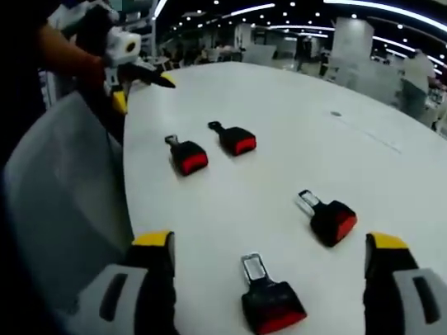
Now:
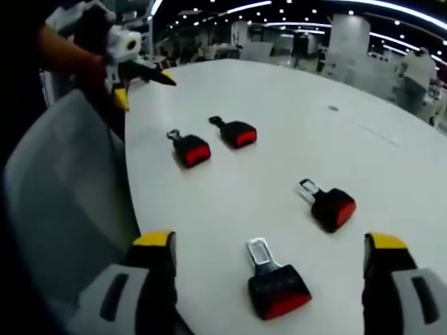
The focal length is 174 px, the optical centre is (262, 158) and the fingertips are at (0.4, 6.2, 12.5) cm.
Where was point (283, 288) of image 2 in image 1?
[278, 303]
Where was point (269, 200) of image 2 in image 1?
[267, 212]
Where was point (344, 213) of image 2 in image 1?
[344, 227]
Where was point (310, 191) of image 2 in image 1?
[310, 203]
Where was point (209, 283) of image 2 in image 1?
[204, 295]
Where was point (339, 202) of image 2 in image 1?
[339, 215]
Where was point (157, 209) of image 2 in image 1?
[153, 217]
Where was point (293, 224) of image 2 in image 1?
[291, 237]
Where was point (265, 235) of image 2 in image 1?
[261, 249]
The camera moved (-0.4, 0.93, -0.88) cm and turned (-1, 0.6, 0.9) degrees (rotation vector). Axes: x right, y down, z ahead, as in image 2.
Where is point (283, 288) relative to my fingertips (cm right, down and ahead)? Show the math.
Match in image 1: (278, 303)
Lens distortion: too large to triangulate
Depth by eye ≈ 11.9 cm
Right of the camera ≈ 1.8 cm
Down from the camera ≈ 11.2 cm
Offset = (right, down, depth) - fingertips = (1.8, 11.2, 11.9) - (0.4, 6.2, 12.5) = (1.4, 5.0, -0.6) cm
Between the fingers? no
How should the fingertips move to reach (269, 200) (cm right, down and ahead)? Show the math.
Match in image 1: (267, 212)
Lens distortion: small
Without the rotation = (267, 212) rotated by (1, -0.6, -0.9) degrees = (266, 209)
Parallax in y = 209 - 200 = 9 px, too small to triangulate
Depth by eye ≈ 23.3 cm
Right of the camera ≈ 0.9 cm
Down from the camera ≈ 5.8 cm
Offset = (right, down, depth) - fingertips = (0.9, 5.8, 23.3) - (0.4, 6.2, 12.5) = (0.5, -0.4, 10.8) cm
Between the fingers? no
